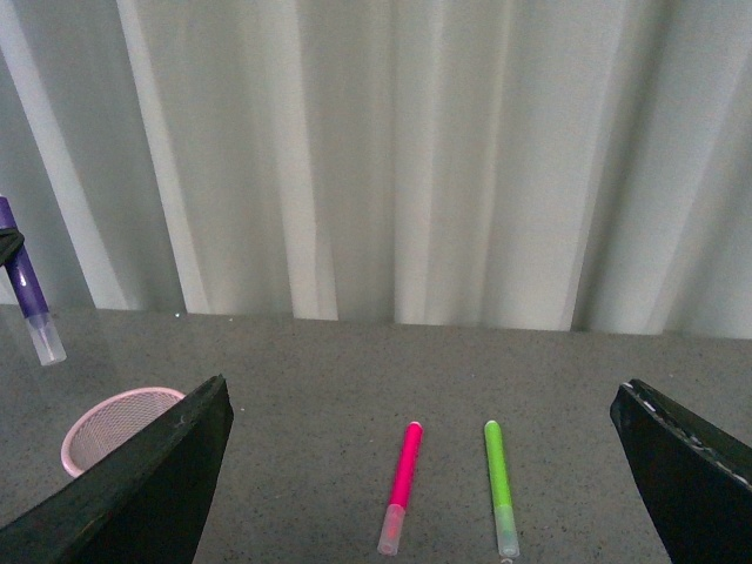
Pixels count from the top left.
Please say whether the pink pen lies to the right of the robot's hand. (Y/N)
Y
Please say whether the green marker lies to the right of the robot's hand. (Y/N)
Y
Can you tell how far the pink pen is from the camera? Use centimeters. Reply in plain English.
It's about 45.4 centimeters away.
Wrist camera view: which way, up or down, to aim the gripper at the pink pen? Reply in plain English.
Down, in the camera frame.
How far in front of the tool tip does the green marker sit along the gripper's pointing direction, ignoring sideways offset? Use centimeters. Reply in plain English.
Roughly 23.0 centimeters.
